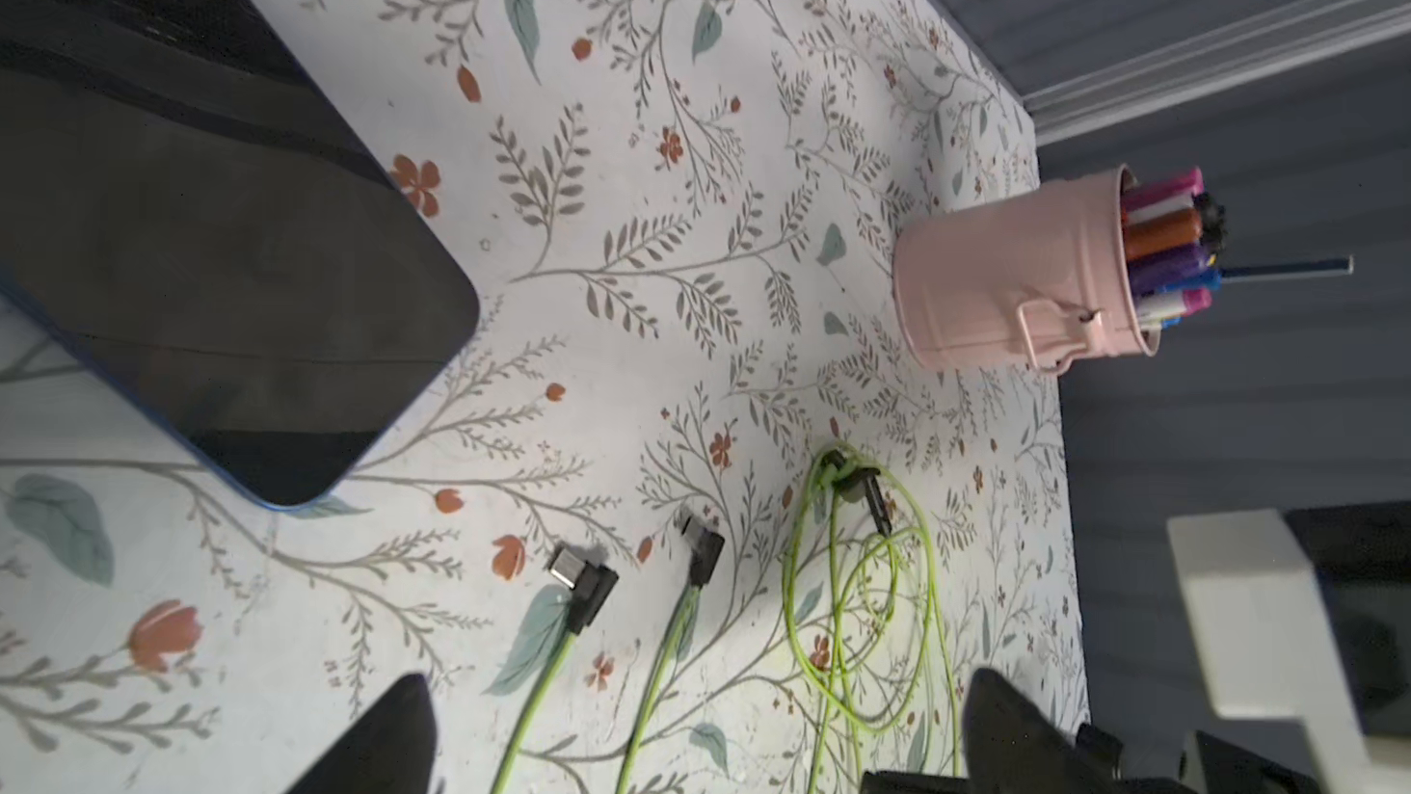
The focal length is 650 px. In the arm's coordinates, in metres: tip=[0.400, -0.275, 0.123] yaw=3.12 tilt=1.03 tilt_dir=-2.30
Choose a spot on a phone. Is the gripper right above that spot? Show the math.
Phone: pixel (22, 49)
Where the gripper would land: (397, 623)
Error right in the image ≈ -0.084 m
Error up in the image ≈ 0.104 m
Image right, in the arm's axes = (cos(yaw), sin(yaw)) = (cos(3.12), sin(3.12)) = (-1.000, 0.022)
Image up, in the arm's axes = (-sin(yaw), cos(yaw)) = (-0.022, -1.000)
Move = error right × image right + error up × image up = -0.084 × (-1.000, 0.022) + 0.104 × (-0.022, -1.000) = (0.082, -0.106) m
Target = tip + move = (0.400, -0.275) + (0.082, -0.106) = (0.482, -0.381) m
Distance to move = √(0.082² + (-0.106)²) = 0.134 m
Lined up (within 0.02 m)? 0.134 ≥ 0.02, so no
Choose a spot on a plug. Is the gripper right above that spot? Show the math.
Plug: pixel (581, 574)
Where the gripper would land: (397, 623)
Error right in the image ≈ 0.055 m
Error up in the image ≈ 0.007 m
Image right, in the arm's axes = (cos(yaw), sin(yaw)) = (cos(3.12), sin(3.12)) = (-1.000, 0.022)
Image up, in the arm's axes = (-sin(yaw), cos(yaw)) = (-0.022, -1.000)
Move = error right × image right + error up × image up = 0.055 × (-1.000, 0.022) + 0.007 × (-0.022, -1.000) = (-0.055, -0.006) m
Target = tip + move = (0.400, -0.275) + (-0.055, -0.006) = (0.345, -0.281) m
Distance to move = √((-0.055)² + (-0.006)²) = 0.055 m
Lined up (within 0.02 m)? 0.055 ≥ 0.02, so no
